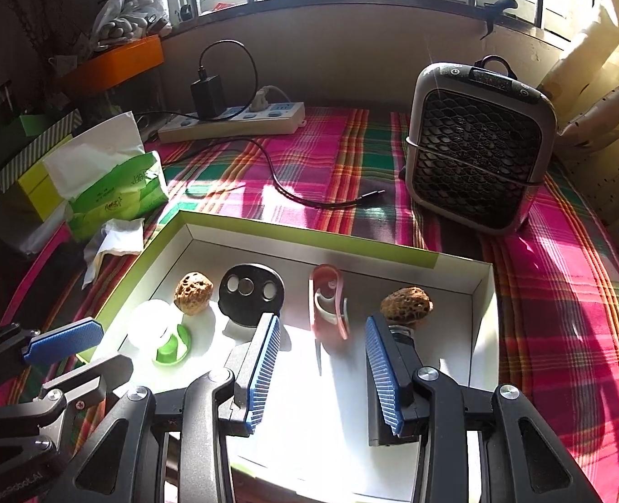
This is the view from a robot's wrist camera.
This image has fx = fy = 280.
the white tray @ x=481, y=301 z distance from camera:
15.3 cm.
Euclidean distance the spot at x=150, y=175 to the spot at x=252, y=89:
34.6 cm.
pixel of the pink clip:
x=329, y=305
